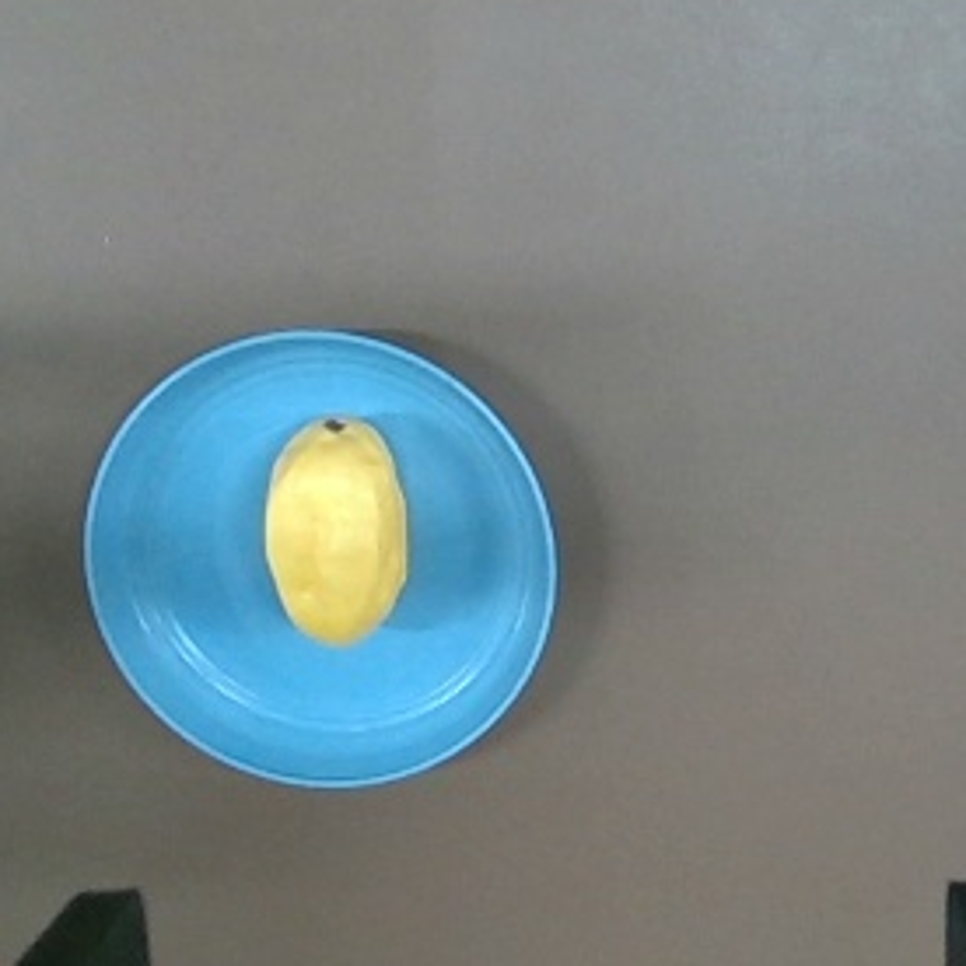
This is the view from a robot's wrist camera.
For the plate at pixel 274,705, the width is 0.196 meters.
Looking through the camera, the plate at pixel 274,705 is about 0.587 meters away.
